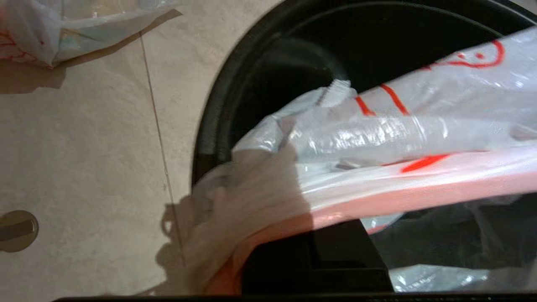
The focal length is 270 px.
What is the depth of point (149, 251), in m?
0.415
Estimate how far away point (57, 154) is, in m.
0.424
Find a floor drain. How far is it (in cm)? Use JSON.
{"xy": [16, 231], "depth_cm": 39.5}
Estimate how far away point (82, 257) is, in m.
0.400
